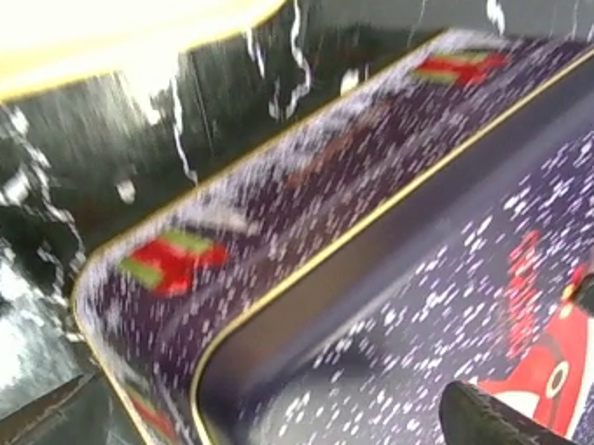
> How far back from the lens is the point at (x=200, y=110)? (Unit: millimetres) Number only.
186
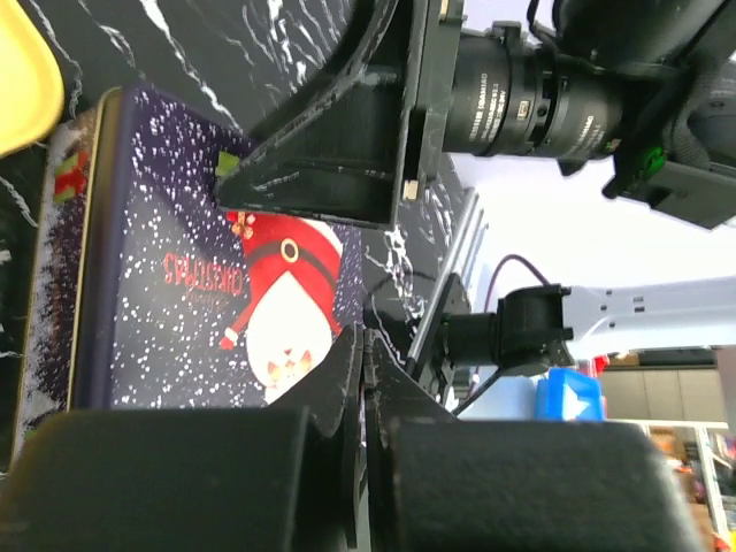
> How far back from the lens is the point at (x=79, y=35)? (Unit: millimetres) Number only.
221
